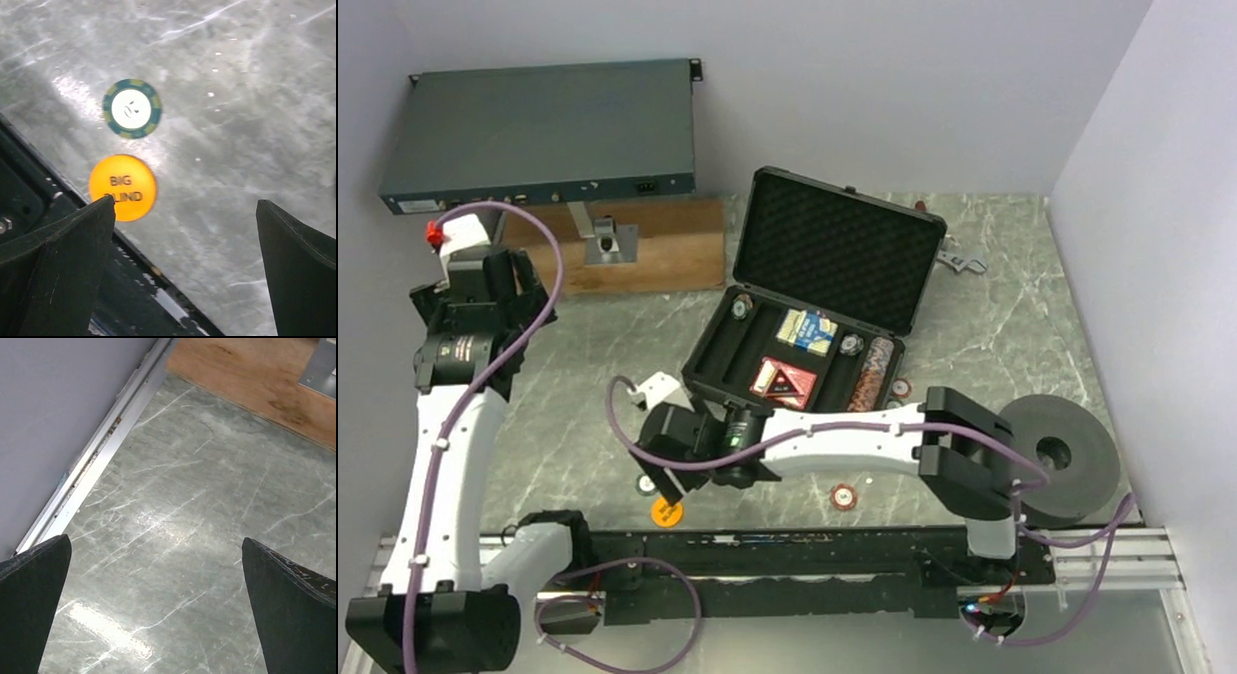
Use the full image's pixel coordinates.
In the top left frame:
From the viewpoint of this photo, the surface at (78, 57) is 8.3 inches away.
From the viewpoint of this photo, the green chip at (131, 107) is 8.2 inches away.
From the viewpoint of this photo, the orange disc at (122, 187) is 8.7 inches away.
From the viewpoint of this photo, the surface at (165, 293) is 9.3 inches away.
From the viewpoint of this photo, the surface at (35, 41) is 8.5 inches away.
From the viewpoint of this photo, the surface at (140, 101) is 8.1 inches away.
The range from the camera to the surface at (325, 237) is 3.6 inches.
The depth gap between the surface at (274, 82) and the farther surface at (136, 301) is 2.1 inches.
